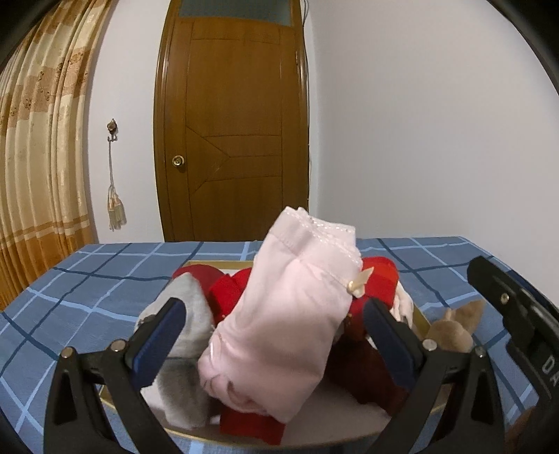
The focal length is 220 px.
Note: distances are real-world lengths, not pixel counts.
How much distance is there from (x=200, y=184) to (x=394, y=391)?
1.158 metres

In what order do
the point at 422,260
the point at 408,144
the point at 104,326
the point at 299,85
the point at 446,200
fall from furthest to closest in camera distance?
the point at 299,85 > the point at 408,144 > the point at 446,200 > the point at 422,260 > the point at 104,326

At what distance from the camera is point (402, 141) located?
26.53 inches

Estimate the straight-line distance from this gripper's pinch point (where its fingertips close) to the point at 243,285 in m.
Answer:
0.049

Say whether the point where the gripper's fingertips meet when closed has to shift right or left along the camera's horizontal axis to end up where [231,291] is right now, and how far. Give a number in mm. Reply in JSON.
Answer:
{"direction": "left", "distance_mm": 35}

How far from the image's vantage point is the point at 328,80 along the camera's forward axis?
0.966 meters

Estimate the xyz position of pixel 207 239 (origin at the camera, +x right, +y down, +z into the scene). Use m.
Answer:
(-0.380, 0.000, 1.198)

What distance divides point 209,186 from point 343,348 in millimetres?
1102

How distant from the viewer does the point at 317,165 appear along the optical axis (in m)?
1.284

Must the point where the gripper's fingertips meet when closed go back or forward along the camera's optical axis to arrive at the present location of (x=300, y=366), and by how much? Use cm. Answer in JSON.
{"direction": "back", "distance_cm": 2.9}

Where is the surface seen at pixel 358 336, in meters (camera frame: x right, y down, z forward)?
(0.064, 0.073, 0.140)

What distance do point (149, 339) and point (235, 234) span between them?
1.198 metres

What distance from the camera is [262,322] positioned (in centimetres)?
11.5

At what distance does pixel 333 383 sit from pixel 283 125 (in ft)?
4.125

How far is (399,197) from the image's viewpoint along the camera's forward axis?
758mm

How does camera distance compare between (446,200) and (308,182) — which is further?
(308,182)

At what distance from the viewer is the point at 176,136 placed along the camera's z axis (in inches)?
37.15

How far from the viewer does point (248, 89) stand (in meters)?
0.979

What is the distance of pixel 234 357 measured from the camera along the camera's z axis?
0.104 meters

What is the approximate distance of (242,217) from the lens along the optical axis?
1232 millimetres

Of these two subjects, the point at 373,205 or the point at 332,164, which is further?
the point at 332,164

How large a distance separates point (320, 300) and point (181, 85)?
1.230m

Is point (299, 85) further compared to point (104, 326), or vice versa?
point (299, 85)

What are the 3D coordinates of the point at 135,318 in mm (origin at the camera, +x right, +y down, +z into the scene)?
(-180, 103, 222)

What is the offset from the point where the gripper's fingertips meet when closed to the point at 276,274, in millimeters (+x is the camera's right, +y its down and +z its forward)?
(2, -12, 3)

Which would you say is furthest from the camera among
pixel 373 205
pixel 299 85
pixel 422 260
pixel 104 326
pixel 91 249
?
pixel 299 85

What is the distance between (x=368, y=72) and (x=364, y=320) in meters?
1.091
